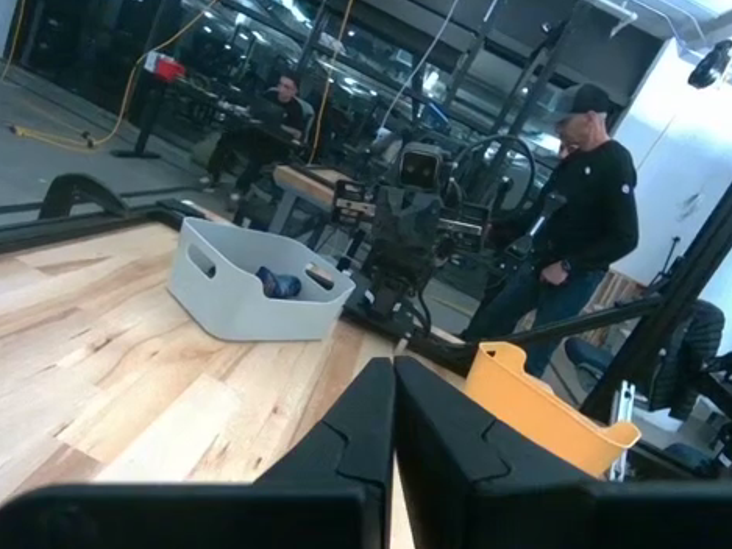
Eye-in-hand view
The camera sees the point at (715, 337) at a depth of 287.7 centimetres.
The point at (715, 337) and the point at (216, 70) sit about 427.8 centimetres from each other.
Straight-line distance, the point at (542, 462) to the point at (261, 326): 50.9 centimetres.
Along the camera's viewing axis, the point at (67, 382) is 35.9 centimetres out.
